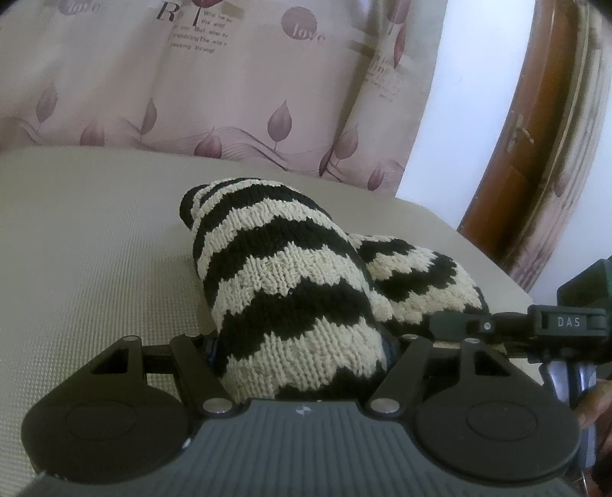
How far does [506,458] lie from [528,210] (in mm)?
1447

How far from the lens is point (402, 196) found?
32.20 inches

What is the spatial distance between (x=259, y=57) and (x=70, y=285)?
1.688ft

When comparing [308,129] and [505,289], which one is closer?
[505,289]

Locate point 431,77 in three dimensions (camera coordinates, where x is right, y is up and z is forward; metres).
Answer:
(0.337, 0.467, 0.596)

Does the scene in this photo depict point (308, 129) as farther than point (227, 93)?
Yes

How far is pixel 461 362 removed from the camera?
74 mm

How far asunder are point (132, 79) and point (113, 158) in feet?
0.52

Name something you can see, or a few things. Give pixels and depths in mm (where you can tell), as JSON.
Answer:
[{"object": "black-and-cream striped knit", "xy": [283, 275]}, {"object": "pink leaf-print curtain", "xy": [214, 96], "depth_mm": 471}, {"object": "bench", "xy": [88, 245], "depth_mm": 209}, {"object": "brown wooden door", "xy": [536, 153], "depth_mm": 909}]

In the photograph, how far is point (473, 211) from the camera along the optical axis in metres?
0.98

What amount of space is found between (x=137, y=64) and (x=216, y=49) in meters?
0.15

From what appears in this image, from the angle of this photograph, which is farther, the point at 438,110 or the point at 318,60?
the point at 438,110

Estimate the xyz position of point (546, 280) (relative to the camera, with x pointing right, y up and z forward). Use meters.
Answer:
(1.341, -0.150, 1.151)

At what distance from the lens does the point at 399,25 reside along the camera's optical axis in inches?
17.51

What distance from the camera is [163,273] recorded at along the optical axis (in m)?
0.22

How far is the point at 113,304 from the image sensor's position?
0.17 m

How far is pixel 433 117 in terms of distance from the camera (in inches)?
27.40

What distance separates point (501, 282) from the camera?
19.08 inches
